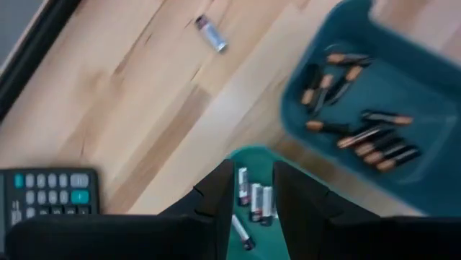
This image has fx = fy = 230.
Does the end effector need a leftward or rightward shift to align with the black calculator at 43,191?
left
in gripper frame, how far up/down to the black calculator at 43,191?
0.121 m down
